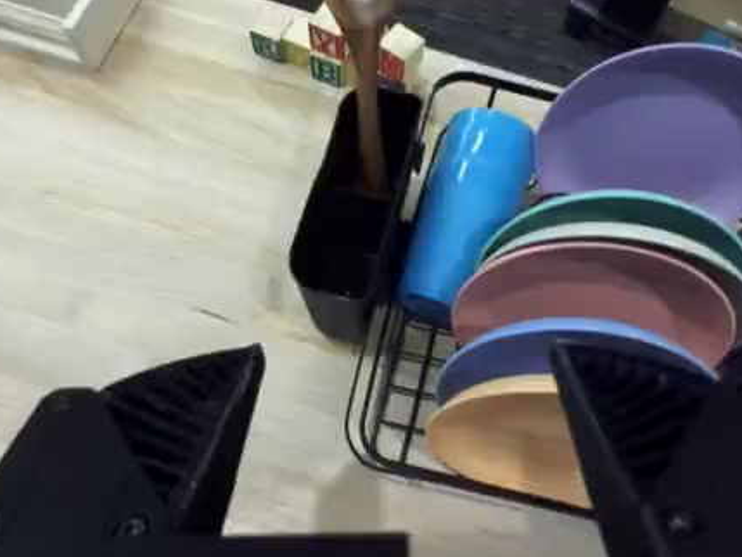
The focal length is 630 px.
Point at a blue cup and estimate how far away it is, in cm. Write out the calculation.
Location: (473, 194)
Edge pixels: (428, 321), (502, 112)
Apparent span = √((502 - 428)² + (321 - 112)²) = 222 px
Actual span ≈ 16.2 cm
Distance from the camera = focal length · actual span / apparent span = 630 · 16.2 / 222 = 46.0 cm
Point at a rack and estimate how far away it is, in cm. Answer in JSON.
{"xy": [409, 348], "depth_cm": 49.2}
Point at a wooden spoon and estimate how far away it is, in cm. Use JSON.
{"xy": [362, 28], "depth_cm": 38.7}
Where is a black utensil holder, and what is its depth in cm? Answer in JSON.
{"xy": [350, 236], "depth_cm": 47.6}
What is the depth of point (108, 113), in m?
0.554
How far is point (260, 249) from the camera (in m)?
0.517
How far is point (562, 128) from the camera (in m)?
0.467
